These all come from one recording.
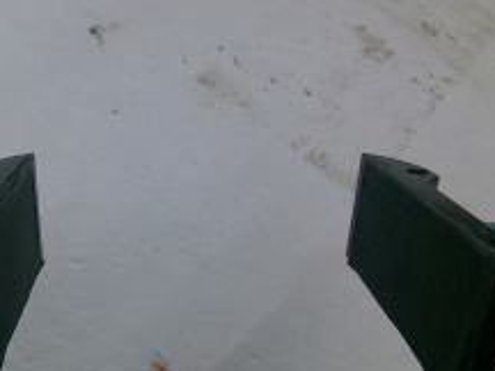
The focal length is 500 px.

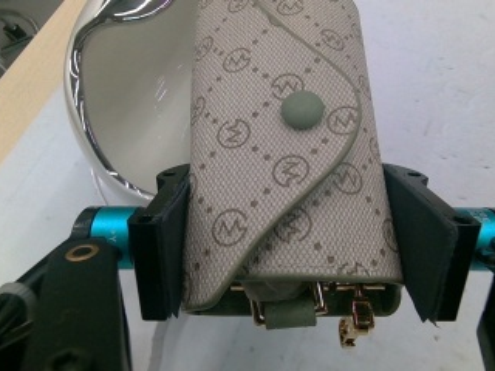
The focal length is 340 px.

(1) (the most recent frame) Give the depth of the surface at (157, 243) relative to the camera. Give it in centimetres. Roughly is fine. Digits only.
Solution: 7
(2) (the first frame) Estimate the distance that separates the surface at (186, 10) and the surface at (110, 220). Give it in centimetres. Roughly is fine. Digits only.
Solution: 11
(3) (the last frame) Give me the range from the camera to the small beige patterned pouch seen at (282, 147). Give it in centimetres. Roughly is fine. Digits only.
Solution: 9
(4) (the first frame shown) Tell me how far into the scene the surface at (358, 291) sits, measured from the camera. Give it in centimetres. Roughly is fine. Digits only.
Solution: 16
